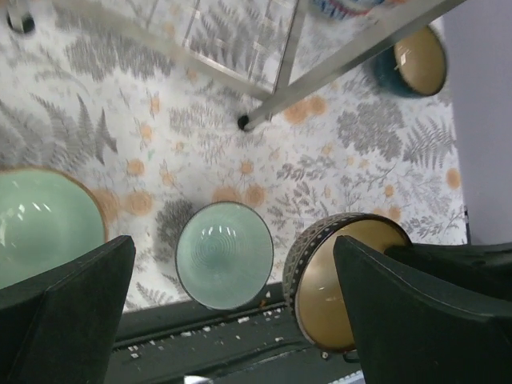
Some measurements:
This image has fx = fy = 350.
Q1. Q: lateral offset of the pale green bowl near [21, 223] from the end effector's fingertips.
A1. 20.2 centimeters left, roughly.

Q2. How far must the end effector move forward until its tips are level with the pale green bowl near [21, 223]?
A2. 10.2 centimeters ahead.

